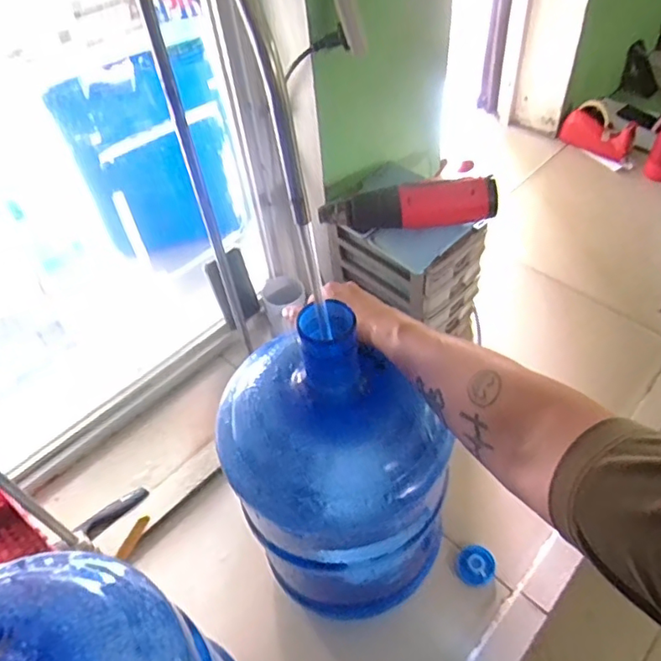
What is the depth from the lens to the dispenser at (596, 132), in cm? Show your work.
Opposite edges: (565, 118), (633, 144)
True size across the line of sight ≈ 19.3 cm
Apparent size = √((633 - 565)² + (144 - 118)²) = 73 px
Focal length ≈ 560 px
Distance from the camera = focal length · true size / apparent size = 560 · 19.3 / 73 = 148.1 cm
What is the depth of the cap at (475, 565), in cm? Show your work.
Opposite edges: (475, 544), (475, 587)
True size across the line of sight ≈ 6.3 cm
Apparent size = 587 - 544 = 43 px
Distance from the camera = focal length · true size / apparent size = 560 · 6.3 / 43 = 82.0 cm
